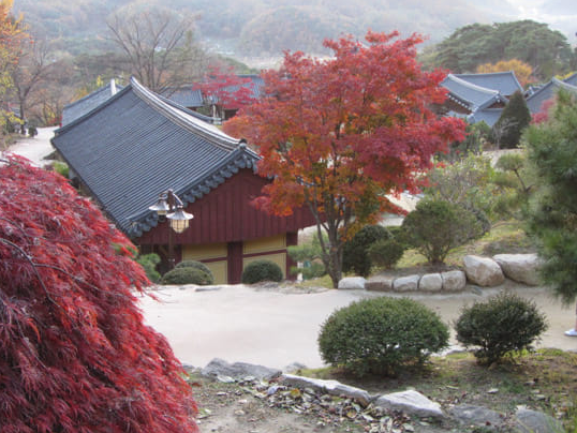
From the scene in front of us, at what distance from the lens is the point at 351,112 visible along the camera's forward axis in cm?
939

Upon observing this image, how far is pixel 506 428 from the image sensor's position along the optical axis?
4272 mm

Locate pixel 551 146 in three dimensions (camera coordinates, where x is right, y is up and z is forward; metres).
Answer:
(2.26, 0.60, 4.97)

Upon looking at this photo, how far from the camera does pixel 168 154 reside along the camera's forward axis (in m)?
15.6

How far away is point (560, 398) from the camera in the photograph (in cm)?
484

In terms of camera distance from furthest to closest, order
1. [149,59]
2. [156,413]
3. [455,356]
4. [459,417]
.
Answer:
[149,59]
[455,356]
[459,417]
[156,413]

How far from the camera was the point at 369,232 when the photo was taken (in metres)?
11.3

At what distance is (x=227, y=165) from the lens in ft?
44.2

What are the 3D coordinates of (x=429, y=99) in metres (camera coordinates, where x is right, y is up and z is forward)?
(2.42, 2.02, 9.86)

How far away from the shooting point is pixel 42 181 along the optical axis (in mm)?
2695

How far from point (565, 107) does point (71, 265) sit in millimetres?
4640

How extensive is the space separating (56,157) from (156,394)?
108 ft

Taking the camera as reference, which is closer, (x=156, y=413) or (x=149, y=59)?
(x=156, y=413)

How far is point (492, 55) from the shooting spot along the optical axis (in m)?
58.3

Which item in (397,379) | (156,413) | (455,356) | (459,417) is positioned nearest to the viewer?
(156,413)

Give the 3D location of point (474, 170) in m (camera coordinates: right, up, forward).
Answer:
(4.82, 1.18, 14.94)

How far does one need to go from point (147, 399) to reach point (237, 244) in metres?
12.3

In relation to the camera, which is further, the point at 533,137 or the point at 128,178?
the point at 128,178

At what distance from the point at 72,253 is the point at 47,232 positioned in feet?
0.44

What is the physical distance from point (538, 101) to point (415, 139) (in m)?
33.3

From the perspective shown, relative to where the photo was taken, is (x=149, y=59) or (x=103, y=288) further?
(x=149, y=59)

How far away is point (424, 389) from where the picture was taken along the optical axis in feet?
17.3

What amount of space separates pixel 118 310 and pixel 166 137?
48.6ft
